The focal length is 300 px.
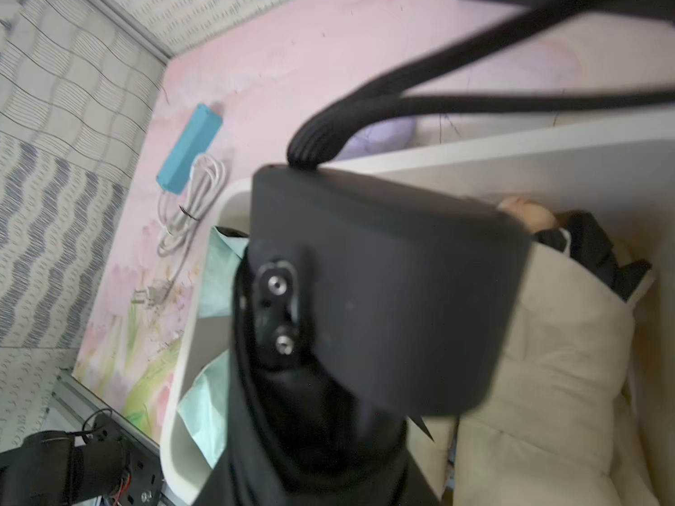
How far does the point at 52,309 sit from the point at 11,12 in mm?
530

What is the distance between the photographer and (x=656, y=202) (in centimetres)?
15.7

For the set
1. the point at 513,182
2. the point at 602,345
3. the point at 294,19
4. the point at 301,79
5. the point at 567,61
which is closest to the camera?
the point at 602,345

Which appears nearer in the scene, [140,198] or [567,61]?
[567,61]

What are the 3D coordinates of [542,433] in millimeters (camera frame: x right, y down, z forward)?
(86, 71, 139)

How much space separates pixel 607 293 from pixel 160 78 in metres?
0.95

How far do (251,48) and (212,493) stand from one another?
25.45 inches

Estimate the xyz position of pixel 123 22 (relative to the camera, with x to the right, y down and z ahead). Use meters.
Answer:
(-0.496, -0.496, 0.640)

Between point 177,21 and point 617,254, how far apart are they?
85.0 centimetres

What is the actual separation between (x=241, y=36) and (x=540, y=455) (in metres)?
0.71

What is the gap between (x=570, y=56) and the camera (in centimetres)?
29.3

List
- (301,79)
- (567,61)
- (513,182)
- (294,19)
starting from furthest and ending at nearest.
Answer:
(294,19), (301,79), (567,61), (513,182)

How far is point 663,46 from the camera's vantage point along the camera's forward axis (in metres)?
0.26

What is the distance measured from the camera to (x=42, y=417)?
0.57 meters

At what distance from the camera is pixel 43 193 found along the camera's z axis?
550 mm

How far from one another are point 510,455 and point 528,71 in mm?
317

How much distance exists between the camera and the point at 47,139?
1.800 ft

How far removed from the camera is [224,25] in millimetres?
636

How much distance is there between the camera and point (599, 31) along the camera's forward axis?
0.29 m

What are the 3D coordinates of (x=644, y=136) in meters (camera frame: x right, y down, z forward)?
(0.121, -0.043, 0.132)

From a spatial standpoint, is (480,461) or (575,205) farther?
(575,205)

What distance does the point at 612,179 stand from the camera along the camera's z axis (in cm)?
15.5

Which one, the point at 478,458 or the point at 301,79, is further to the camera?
the point at 301,79
